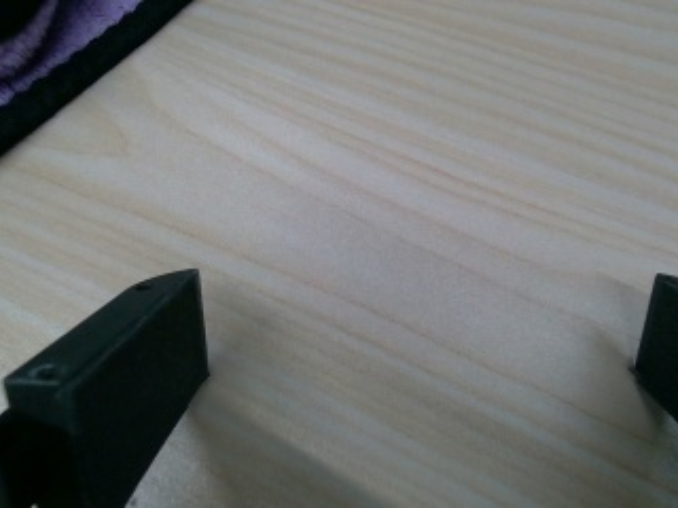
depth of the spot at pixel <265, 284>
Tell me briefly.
Looks like 10.8 centimeters.
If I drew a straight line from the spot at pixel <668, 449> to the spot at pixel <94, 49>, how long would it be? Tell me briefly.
My estimate is 18.2 centimeters.
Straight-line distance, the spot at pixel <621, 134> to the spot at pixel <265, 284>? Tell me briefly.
Approximately 10.4 centimeters.
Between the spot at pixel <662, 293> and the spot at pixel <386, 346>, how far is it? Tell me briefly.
Approximately 5.3 centimeters.
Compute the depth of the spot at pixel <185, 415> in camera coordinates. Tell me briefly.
Roughly 9.6 centimeters from the viewpoint.
